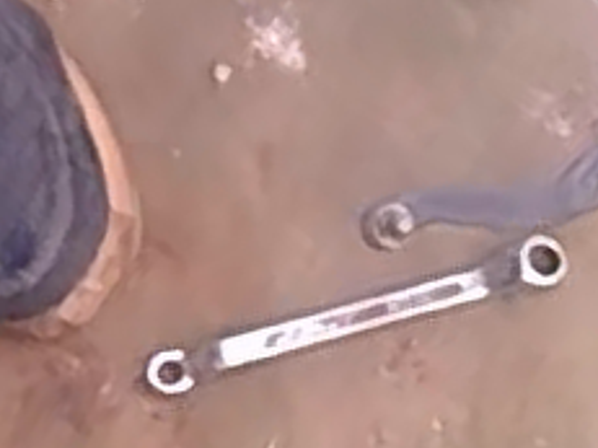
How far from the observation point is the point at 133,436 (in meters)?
0.564

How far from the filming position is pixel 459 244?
1.862ft

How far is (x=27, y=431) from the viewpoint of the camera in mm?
565

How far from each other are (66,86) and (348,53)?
96 mm

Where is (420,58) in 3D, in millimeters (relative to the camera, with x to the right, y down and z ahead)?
(42, -57, 589)

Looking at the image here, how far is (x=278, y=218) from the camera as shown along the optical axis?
0.575 meters

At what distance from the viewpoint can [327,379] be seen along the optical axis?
1.853 feet

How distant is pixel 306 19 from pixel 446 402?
0.467 feet

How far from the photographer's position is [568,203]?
1.696 feet

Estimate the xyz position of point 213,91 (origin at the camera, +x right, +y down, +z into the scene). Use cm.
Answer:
(-2.9, -4.5, 59.2)

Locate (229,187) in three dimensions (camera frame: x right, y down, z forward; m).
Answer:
(-0.023, -0.012, 0.583)

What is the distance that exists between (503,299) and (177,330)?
0.109 metres

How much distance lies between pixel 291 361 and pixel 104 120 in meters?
0.104

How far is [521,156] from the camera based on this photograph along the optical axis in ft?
1.895

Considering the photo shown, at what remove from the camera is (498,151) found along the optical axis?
1.899 feet

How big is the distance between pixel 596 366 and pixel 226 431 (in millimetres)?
124

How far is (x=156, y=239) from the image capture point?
0.581 m

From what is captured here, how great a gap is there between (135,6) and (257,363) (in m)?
0.134
